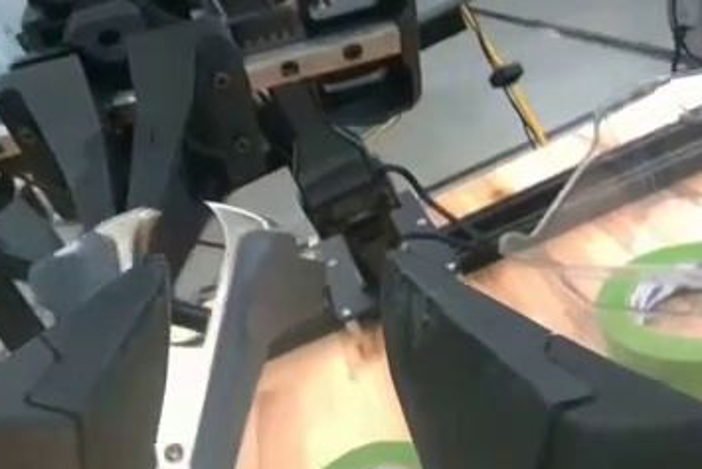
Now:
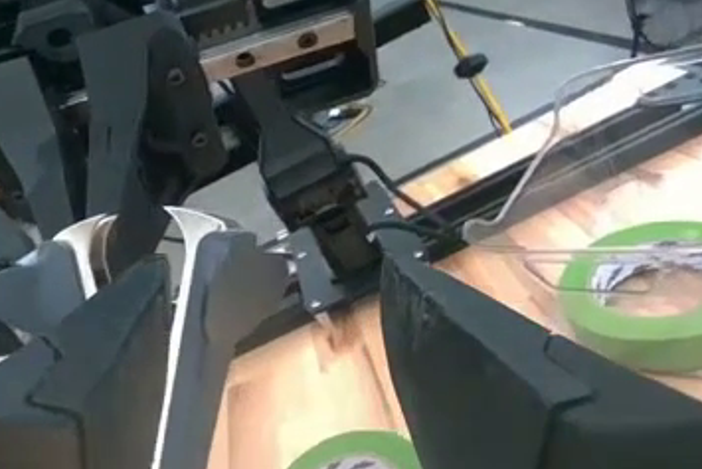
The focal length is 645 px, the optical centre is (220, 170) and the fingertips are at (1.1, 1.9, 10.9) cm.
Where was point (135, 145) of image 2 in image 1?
[179, 146]
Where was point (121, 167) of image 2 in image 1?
[164, 166]
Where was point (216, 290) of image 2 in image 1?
[255, 289]
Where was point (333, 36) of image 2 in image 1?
[378, 49]
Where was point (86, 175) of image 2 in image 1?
[129, 172]
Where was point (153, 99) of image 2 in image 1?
[198, 102]
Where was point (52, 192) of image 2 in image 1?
[95, 188]
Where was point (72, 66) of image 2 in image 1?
[120, 66]
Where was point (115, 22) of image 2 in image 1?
[163, 25]
